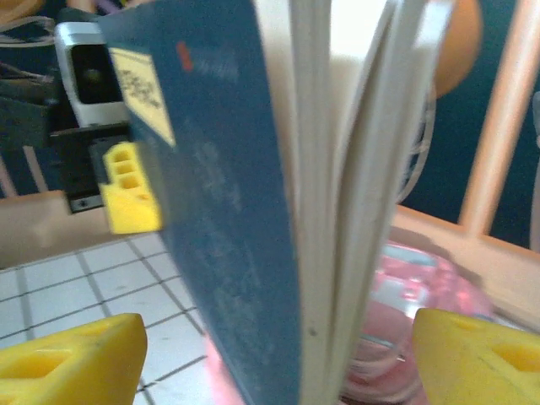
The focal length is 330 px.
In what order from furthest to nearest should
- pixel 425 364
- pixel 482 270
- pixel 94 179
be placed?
pixel 482 270 → pixel 94 179 → pixel 425 364

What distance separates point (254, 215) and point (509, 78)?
59.2 centimetres

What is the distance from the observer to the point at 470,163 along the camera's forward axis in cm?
56.1

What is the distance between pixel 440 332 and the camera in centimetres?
7.9

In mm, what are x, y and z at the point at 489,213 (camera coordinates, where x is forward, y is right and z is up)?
(552, 368, -13)

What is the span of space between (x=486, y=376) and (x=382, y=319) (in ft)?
1.319

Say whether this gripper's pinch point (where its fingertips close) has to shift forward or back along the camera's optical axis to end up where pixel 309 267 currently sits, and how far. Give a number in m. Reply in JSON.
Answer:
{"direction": "back", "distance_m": 0.033}

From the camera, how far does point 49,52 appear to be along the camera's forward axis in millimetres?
606

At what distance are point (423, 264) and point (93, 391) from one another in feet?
1.878

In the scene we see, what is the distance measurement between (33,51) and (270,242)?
2.405 feet

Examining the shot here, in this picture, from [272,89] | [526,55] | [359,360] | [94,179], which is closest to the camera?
[272,89]

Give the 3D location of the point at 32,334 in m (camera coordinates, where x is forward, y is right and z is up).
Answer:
(0.476, -0.342, -0.185)

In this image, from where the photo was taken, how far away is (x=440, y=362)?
7.9 centimetres

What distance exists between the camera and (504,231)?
0.540 m

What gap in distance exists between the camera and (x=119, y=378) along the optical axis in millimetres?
80

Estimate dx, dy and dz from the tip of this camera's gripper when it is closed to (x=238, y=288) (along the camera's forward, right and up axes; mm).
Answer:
(1, -11, 11)

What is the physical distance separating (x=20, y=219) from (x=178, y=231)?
721mm

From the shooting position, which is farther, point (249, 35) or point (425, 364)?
point (425, 364)

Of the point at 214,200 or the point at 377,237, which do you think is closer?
the point at 377,237

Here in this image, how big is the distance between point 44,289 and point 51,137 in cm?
48.3

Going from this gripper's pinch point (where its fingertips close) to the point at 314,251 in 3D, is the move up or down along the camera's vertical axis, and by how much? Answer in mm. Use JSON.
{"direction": "up", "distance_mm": 26}

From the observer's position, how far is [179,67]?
82 millimetres

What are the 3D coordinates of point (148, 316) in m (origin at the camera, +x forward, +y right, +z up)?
(0.518, -0.190, -0.173)

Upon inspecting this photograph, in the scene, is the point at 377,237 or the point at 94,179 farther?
the point at 94,179

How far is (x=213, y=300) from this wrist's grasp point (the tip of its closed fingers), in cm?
4.1

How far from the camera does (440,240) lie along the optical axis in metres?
0.628

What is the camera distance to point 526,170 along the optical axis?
0.501 metres
